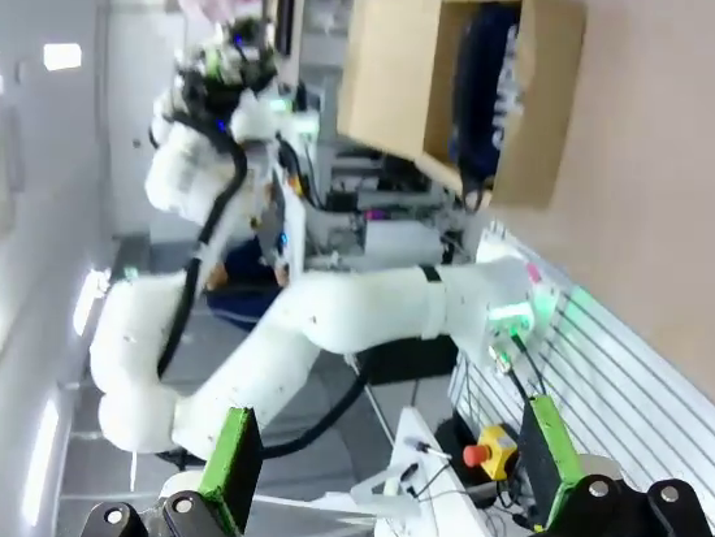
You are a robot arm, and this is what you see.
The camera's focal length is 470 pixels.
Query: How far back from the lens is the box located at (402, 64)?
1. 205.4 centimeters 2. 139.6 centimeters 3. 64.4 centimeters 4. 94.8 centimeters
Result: 3
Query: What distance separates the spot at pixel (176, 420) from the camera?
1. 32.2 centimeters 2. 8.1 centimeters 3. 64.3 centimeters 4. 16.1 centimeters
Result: 3
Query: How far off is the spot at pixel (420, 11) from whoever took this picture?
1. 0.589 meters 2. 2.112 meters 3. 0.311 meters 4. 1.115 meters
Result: 1
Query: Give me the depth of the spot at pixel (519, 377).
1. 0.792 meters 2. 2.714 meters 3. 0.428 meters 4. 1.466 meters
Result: 1
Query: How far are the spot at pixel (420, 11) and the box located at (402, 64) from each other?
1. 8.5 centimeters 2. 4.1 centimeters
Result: 1
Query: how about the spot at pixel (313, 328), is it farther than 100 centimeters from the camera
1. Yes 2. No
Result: 2
